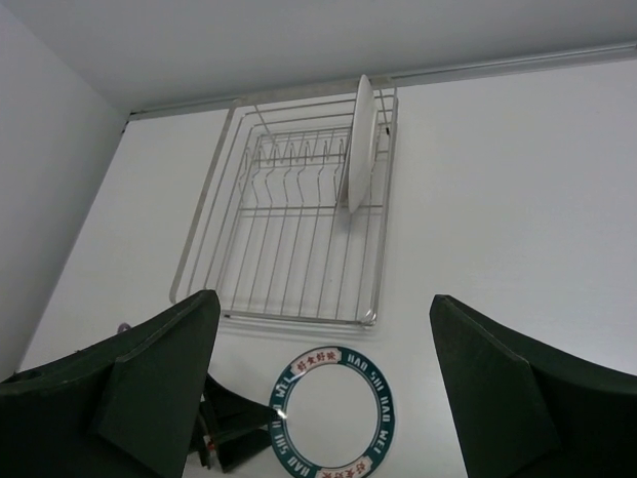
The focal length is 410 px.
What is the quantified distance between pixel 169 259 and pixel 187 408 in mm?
706

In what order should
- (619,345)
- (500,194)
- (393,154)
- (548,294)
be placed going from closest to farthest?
(619,345) < (548,294) < (500,194) < (393,154)

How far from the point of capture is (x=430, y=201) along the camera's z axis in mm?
647

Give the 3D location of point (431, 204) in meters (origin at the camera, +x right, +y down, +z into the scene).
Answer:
(0.181, -0.055, 0.643)

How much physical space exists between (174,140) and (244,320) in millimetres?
497

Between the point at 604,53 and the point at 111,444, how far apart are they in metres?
0.865

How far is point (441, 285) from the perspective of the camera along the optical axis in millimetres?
577

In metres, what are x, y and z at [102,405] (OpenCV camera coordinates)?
(-0.040, 0.030, 0.074)

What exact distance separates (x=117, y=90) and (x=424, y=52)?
0.769 metres

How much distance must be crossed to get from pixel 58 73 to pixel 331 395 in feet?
3.246

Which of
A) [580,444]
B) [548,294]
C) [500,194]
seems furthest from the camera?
[500,194]

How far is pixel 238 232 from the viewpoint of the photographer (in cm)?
75.2

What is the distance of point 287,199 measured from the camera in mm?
745

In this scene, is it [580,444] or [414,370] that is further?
[414,370]

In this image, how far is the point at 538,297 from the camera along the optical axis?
0.529m

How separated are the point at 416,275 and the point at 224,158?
0.483 meters

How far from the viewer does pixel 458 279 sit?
22.69 inches

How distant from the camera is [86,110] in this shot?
1.050m

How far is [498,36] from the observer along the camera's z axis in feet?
2.358

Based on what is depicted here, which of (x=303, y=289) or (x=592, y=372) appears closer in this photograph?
(x=592, y=372)

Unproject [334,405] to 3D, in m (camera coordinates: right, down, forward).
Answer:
(0.023, 0.231, 0.556)

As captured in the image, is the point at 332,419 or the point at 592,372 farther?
the point at 332,419

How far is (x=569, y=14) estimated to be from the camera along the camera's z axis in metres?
0.662
